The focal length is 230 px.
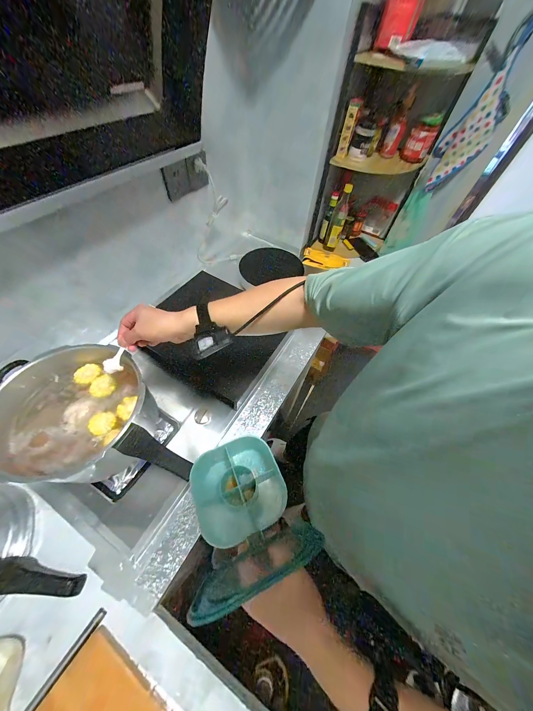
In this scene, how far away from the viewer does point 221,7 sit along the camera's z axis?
426 mm

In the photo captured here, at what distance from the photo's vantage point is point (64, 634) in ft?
1.317

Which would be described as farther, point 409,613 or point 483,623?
point 409,613

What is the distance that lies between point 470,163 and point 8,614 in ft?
5.322

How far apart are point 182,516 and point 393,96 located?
3.900 feet

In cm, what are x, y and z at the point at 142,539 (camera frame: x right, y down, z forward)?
(-26.0, 38.3, 48.6)

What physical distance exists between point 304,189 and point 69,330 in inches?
36.58

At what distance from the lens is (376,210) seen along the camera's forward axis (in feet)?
3.223

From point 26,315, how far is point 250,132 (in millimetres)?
801

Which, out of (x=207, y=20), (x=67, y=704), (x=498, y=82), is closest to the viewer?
(x=67, y=704)

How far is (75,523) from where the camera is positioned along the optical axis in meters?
0.495

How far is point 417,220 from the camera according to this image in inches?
37.02

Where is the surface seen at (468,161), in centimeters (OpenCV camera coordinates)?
(68.5, -65.6, 78.9)

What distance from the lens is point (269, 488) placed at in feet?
1.270

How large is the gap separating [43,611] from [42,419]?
33.2 centimetres

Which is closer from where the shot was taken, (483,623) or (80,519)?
(483,623)

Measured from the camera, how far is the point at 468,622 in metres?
0.217

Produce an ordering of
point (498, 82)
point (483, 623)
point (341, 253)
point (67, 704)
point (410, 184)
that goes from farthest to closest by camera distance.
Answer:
point (341, 253), point (410, 184), point (498, 82), point (67, 704), point (483, 623)

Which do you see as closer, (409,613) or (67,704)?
(409,613)

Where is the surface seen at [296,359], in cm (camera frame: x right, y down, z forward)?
(10.1, 1.3, 77.2)

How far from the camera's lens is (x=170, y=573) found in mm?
464

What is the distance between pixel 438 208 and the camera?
35.61 inches

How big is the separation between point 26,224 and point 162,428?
1.711 ft
